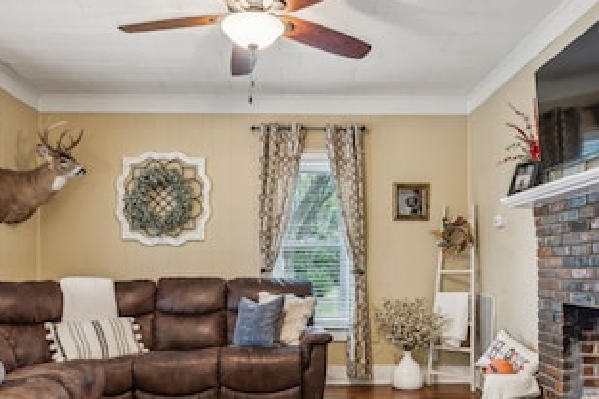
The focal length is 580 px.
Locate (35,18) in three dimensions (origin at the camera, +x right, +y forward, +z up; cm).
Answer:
(-162, 372, 109)

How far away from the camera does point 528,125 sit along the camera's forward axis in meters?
4.13

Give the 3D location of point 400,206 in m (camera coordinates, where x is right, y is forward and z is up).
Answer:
(0.93, 5.33, -0.08)

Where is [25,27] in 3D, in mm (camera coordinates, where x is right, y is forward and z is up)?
(-1747, 3870, 1078)

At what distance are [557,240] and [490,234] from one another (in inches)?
54.3

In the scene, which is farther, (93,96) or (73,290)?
(93,96)

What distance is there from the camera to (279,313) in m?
4.38

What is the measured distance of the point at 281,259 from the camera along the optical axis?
211 inches

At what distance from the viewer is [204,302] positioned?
183 inches

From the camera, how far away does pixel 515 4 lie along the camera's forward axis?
11.5 ft

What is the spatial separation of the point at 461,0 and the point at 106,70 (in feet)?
8.95

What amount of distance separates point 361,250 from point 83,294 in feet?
7.80

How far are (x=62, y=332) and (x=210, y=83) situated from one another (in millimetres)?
2296

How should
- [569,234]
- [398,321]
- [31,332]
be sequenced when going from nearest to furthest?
[569,234] → [31,332] → [398,321]

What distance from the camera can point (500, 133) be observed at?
4628 mm

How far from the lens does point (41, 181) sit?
4.68 meters

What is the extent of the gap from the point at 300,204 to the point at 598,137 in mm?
2926

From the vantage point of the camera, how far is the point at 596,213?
2.96 metres

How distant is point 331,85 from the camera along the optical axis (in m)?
4.98

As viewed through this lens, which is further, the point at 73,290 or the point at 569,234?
the point at 73,290

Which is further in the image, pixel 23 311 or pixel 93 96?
pixel 93 96

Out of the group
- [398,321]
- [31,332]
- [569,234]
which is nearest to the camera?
[569,234]

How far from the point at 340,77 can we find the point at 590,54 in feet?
7.27
